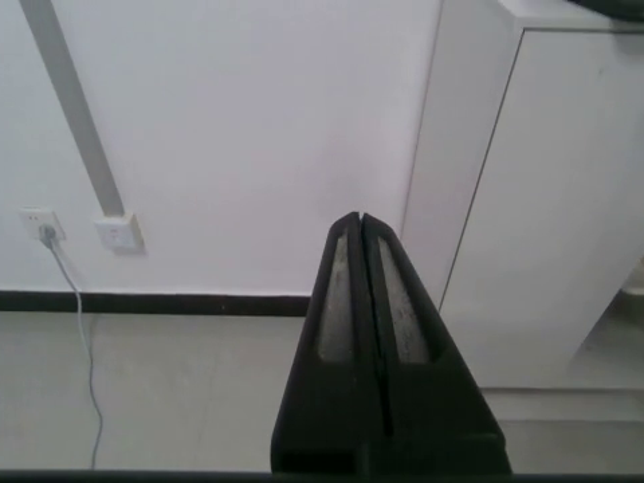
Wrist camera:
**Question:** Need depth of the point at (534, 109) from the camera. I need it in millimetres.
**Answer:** 473

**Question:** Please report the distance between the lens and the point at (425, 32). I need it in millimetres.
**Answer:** 698

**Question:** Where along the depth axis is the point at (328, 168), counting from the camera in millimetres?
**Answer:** 857

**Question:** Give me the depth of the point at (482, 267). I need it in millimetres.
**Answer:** 631

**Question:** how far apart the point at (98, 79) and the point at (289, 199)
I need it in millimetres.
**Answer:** 397

